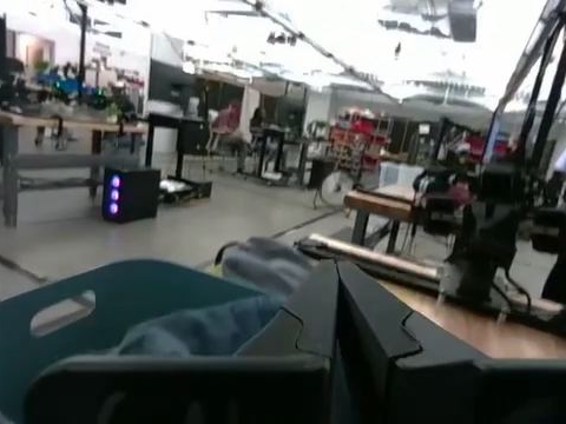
Give me the depth of the spot at (x=222, y=224).
(1) 13.08 metres
(2) 6.00 metres
(3) 8.86 metres
(4) 4.07 metres
=> (4) 4.07 metres
If you measured straight from the spot at (x=538, y=244) to the spot at (x=468, y=269) with a ruler, what would you get?
(1) 0.85 metres
(2) 0.42 metres
(3) 0.21 metres
=> (3) 0.21 metres
Guess how far the spot at (x=538, y=244) is from the lens.
(1) 0.30 metres
(2) 0.88 metres
(3) 0.51 metres
(4) 1.49 metres
=> (3) 0.51 metres
Estimate the distance from the camera to the spot at (x=505, y=163).
(1) 0.87 metres
(2) 0.59 metres
=> (2) 0.59 metres
Is it the spot at (x=468, y=269) or the spot at (x=199, y=54) that's farther from the camera?
(1) the spot at (x=468, y=269)
(2) the spot at (x=199, y=54)
=> (2) the spot at (x=199, y=54)
